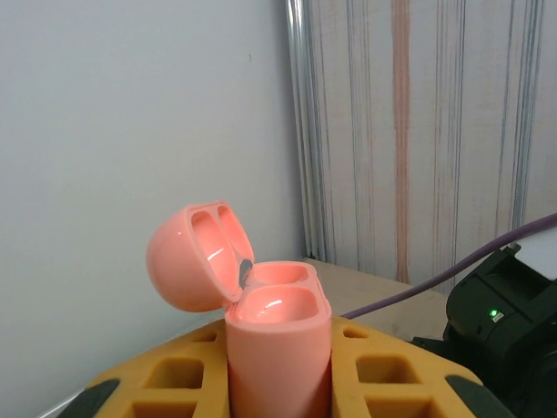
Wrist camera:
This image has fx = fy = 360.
What depth does the camera see pixel (291, 137) at?
Around 98.6 centimeters.
I want the one farther from the camera, pixel (86, 32) or pixel (394, 221).
Pixel (394, 221) is more distant.
What's the distance from my viewpoint to pixel (179, 361)?
Depth: 7.0 centimeters.
Checking: how far is pixel (479, 151) from my camera right now?
Roughly 68.6 centimeters from the viewpoint.
Is pixel (556, 195) nearer to the camera than pixel (340, 96), or the other way round?
Going with pixel (556, 195).
Measure pixel (394, 221) to pixel (340, 96), straight line.
Best guess: 32.5 centimeters.
Between pixel (291, 137) and pixel (556, 195), what's the distance?
Estimated: 60.8 centimeters.
